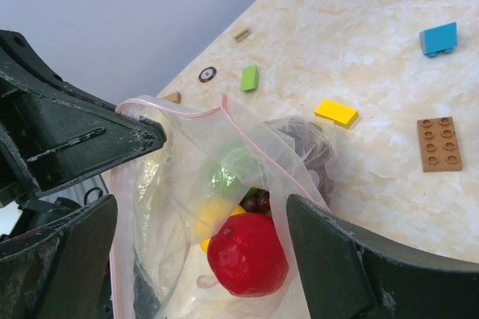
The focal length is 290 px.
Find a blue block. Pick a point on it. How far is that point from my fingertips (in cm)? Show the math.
Where the fingertips would meet: pixel (202, 201), depth ≈ 14.9 cm
Blue block: pixel (438, 38), depth ≈ 35.4 cm
Forward = object depth − fingertip depth = 35.4 − 14.9 = 20.5 cm
Right of the fingertips ≈ 28.9 cm
Down from the fingertips ≈ -17.4 cm
Distance = √(forward² + right² + down²) = √(20.5² + 28.9² + (-17.4)²) = 39.5 cm
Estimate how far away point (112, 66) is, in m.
0.62
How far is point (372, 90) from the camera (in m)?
0.39
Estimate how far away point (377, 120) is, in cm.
36.2
